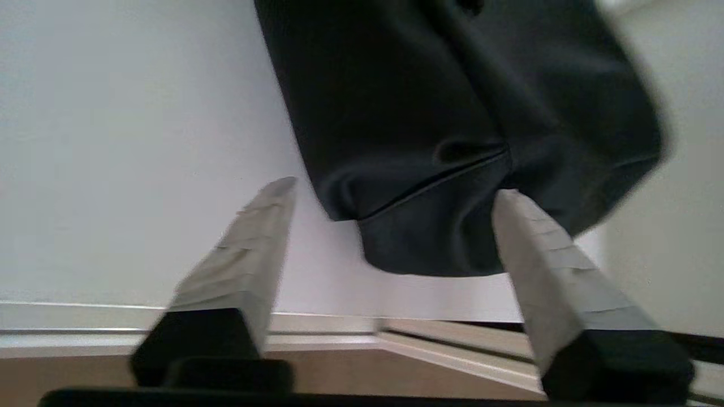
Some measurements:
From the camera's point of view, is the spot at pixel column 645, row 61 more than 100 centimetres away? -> no
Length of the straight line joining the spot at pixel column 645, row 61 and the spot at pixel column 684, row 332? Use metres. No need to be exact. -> around 0.38 metres
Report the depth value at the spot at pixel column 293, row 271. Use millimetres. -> around 224 millimetres
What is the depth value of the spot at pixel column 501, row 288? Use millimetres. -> around 357 millimetres
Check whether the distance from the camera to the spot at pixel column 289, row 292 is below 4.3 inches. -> no
